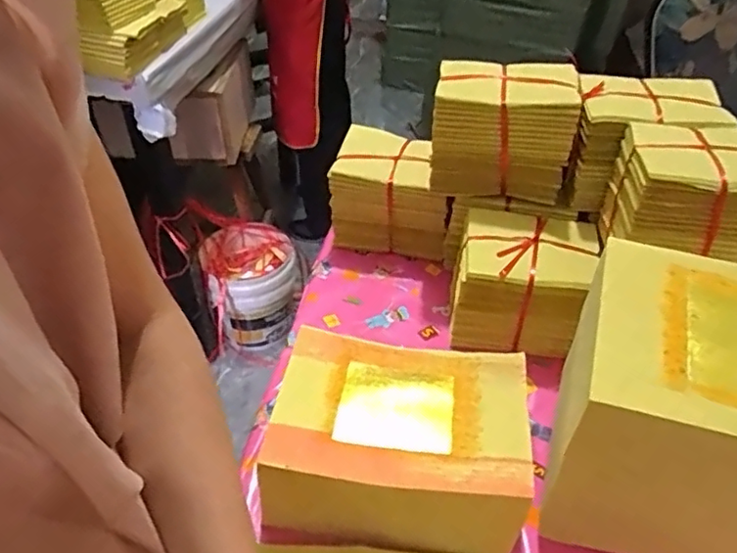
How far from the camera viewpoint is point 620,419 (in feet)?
2.02

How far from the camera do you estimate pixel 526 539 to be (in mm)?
572

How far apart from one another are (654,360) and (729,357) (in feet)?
0.17

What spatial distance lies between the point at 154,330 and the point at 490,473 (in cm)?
30.2

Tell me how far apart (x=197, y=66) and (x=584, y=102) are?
1051 mm

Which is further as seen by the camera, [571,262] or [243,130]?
[243,130]

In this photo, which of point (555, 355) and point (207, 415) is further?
point (555, 355)

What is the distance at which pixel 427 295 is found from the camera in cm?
81.8

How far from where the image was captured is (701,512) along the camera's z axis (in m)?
0.57

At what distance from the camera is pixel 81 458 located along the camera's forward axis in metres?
0.26

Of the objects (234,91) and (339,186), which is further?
(234,91)

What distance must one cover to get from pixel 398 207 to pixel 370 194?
4.2 centimetres

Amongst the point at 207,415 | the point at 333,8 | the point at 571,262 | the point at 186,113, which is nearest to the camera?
the point at 207,415

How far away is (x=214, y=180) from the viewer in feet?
5.53

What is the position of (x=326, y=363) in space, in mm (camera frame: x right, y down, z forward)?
(-40, 86, 602)

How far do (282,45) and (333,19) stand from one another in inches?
6.24

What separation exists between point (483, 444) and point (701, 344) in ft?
0.67

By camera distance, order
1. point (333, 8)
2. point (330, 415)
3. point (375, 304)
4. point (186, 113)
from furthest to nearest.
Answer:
1. point (333, 8)
2. point (186, 113)
3. point (375, 304)
4. point (330, 415)

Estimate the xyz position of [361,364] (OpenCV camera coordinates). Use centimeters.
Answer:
(-0.6, 8.7, 59.9)

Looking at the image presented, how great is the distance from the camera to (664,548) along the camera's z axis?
581 millimetres

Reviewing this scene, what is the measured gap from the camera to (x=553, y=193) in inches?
28.21

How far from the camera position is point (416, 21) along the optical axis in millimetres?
2492

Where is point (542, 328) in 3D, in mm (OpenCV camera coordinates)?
(213, 63, 723)
